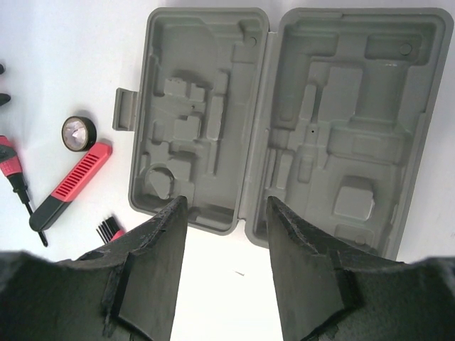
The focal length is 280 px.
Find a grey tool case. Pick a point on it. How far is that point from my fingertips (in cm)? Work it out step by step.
Where the fingertips would meet: pixel (226, 201), depth ~ 14.9 cm
Grey tool case: pixel (307, 114), depth ~ 23.2 cm
Ahead = object depth - fingertip depth = 23.2 - 14.9 = 8.3 cm
Right of the fingertips ~ 6.7 cm
Down from the fingertips ~ -6.4 cm
Distance = sqrt(ahead**2 + right**2 + down**2) = sqrt(8.3**2 + 6.7**2 + (-6.4)**2) = 12.4 cm
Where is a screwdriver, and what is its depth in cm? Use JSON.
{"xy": [10, 163], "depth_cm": 36.6}
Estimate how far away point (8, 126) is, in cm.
38.1
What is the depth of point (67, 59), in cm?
33.7
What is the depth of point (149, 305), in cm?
7.6
